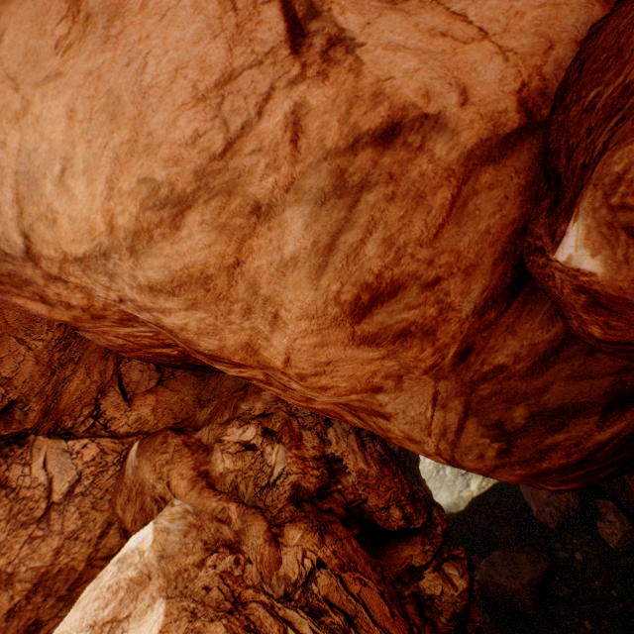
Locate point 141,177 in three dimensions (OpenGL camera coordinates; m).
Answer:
(-3.12, 2.47, -5.62)

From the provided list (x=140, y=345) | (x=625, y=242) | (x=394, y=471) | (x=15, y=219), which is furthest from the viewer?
(x=394, y=471)

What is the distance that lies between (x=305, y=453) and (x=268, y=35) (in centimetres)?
1297

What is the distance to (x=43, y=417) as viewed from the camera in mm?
14922

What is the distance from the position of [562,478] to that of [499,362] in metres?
5.29

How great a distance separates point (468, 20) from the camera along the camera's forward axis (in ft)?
18.2

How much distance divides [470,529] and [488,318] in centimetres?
2863

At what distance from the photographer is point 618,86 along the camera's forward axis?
4.08m

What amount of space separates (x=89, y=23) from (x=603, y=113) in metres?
8.52

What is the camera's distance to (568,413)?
7062mm

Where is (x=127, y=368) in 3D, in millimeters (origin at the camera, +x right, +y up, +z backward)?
(-10286, -2766, -17188)

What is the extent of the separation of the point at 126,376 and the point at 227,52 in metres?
16.4

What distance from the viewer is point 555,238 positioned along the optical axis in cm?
508

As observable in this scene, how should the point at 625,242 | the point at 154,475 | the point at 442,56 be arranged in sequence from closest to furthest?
the point at 625,242 < the point at 442,56 < the point at 154,475

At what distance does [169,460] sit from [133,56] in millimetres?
12097

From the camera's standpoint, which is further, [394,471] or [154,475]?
[394,471]

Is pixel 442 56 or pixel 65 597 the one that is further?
pixel 65 597

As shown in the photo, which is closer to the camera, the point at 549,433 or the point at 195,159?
the point at 195,159

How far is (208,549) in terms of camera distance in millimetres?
9477

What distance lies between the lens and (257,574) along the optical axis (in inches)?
371

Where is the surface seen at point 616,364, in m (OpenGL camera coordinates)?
(6.07, -0.95, -6.43)

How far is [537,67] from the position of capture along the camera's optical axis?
5.44 metres

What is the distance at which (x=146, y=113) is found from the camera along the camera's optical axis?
18.0 ft
